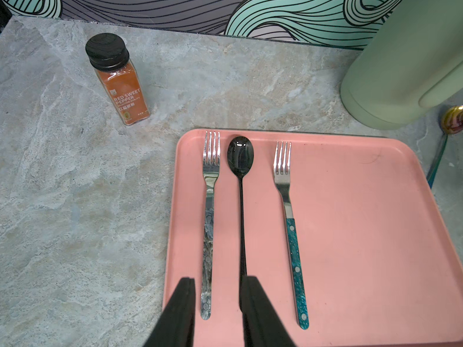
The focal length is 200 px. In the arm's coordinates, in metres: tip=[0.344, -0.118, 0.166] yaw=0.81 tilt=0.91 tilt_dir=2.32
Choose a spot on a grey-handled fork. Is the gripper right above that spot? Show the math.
Grey-handled fork: pixel (211, 166)
Where the gripper would land: (208, 276)
Offset right in the picture ~ 0.001 m
Offset up in the picture ~ 0.134 m
Picture right, in the arm's axes = (cos(yaw), sin(yaw)) = (cos(0.81), sin(0.81)) = (0.689, 0.724)
Picture up, in the arm's axes = (-sin(yaw), cos(yaw)) = (-0.724, 0.689)
Move = offset right * picture right + offset up * picture up = 0.001 * (0.689, 0.724) + 0.134 * (-0.724, 0.689) = (-0.096, 0.093) m
Target = tip + move = (0.344, -0.118) + (-0.096, 0.093) = (0.248, -0.025) m
Length of the move = sqrt((-0.096)**2 + 0.093**2) = 0.134 m
Lined up (within 0.02 m)? 0.134 >= 0.02, so no
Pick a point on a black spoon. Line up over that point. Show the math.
Black spoon: pixel (240, 154)
Where the gripper would land: (208, 276)
Offset right in the picture ~ 0.041 m
Offset up in the picture ~ 0.145 m
Picture right, in the arm's axes = (cos(yaw), sin(yaw)) = (cos(0.81), sin(0.81)) = (0.689, 0.724)
Picture up, in the arm's axes = (-sin(yaw), cos(yaw)) = (-0.724, 0.689)
Move = offset right * picture right + offset up * picture up = 0.041 * (0.689, 0.724) + 0.145 * (-0.724, 0.689) = (-0.077, 0.130) m
Target = tip + move = (0.344, -0.118) + (-0.077, 0.130) = (0.267, 0.012) m
Length of the move = sqrt((-0.077)**2 + 0.130**2) = 0.151 m
Already lined up (within 0.02 m)? 0.151 >= 0.02, so no
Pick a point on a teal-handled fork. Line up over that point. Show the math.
Teal-handled fork: pixel (283, 166)
Where the gripper would land: (208, 276)
Offset right in the picture ~ 0.109 m
Offset up in the picture ~ 0.137 m
Picture right, in the arm's axes = (cos(yaw), sin(yaw)) = (cos(0.81), sin(0.81)) = (0.689, 0.724)
Picture up, in the arm's axes = (-sin(yaw), cos(yaw)) = (-0.724, 0.689)
Move = offset right * picture right + offset up * picture up = 0.109 * (0.689, 0.724) + 0.137 * (-0.724, 0.689) = (-0.024, 0.173) m
Target = tip + move = (0.344, -0.118) + (-0.024, 0.173) = (0.320, 0.055) m
Length of the move = sqrt((-0.024)**2 + 0.173**2) = 0.175 m
Already lined up (within 0.02 m)? 0.175 >= 0.02, so no
